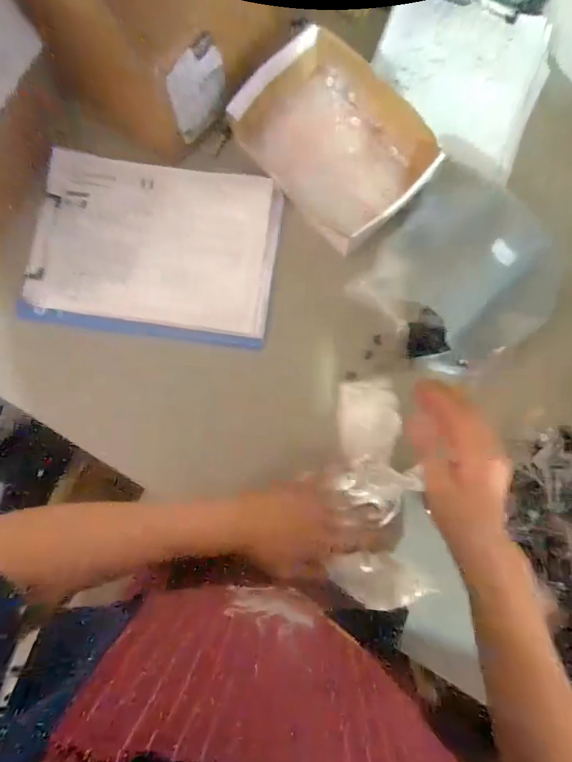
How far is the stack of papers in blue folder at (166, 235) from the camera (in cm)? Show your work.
Opposite edges: (34, 230), (275, 264)
Actual span: about 31.2 cm
Span in the image = sqrt((275 - 34)^2 + (264 - 230)^2) = 243 px
Focal length: about 390 px
Distance = focal length * actual span / span in the image = 390 * 31.2 / 243 = 50.1 cm
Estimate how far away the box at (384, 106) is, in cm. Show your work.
Opposite edges: (261, 64), (403, 208)
Actual span: about 26.0 cm
Span in the image = sqrt((403 - 261)^2 + (208 - 64)^2) = 202 px
Distance = focal length * actual span / span in the image = 390 * 26.0 / 202 = 50.2 cm
